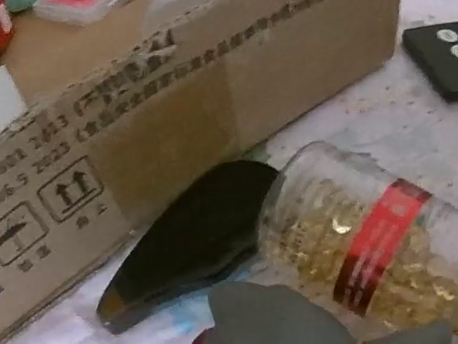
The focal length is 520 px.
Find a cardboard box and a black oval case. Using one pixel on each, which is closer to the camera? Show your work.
Cardboard box: at (172, 103), depth ≈ 16.0 cm
Black oval case: at (193, 237), depth ≈ 18.2 cm
Compare the depths: 16.0 < 18.2
Answer: cardboard box
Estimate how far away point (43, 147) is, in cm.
13.3
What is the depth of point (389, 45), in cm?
22.8
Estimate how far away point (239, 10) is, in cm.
15.3
